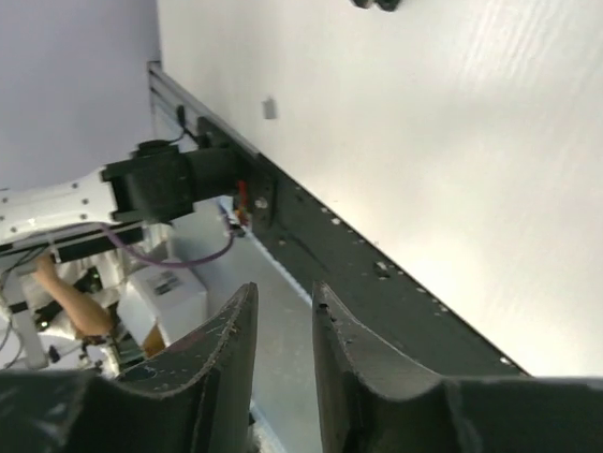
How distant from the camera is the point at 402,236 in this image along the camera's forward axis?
1.103 ft

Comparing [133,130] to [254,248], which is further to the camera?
[133,130]

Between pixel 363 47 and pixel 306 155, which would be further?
pixel 306 155

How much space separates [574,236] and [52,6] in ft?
2.315

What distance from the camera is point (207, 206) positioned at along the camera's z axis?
67.1 centimetres

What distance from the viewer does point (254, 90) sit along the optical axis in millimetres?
459

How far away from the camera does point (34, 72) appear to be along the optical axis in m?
0.629

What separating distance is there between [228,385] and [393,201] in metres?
0.277

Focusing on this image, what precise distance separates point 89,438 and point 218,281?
27.70 inches

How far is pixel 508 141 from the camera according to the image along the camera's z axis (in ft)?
0.806

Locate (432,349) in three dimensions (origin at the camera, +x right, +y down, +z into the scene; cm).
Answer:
(10.6, 10.0, 33.9)

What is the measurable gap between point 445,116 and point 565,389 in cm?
26.6

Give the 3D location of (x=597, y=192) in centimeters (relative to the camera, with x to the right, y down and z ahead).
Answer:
(15.1, -1.7, 21.5)

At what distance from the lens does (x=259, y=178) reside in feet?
1.598

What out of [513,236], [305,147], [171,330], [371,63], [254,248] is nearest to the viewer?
[513,236]

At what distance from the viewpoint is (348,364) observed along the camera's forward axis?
0.259 feet

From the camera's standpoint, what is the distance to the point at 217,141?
55.2cm

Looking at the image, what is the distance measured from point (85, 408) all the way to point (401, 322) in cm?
35.2

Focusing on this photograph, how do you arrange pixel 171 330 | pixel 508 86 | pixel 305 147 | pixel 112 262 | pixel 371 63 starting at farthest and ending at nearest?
pixel 112 262 > pixel 171 330 > pixel 305 147 > pixel 371 63 > pixel 508 86

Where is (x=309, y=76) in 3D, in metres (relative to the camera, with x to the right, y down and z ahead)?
(0.007, -0.134, 0.377)

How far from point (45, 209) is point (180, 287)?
1.092 feet

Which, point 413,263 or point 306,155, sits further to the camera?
point 306,155

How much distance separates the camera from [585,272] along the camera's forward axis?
23.0cm
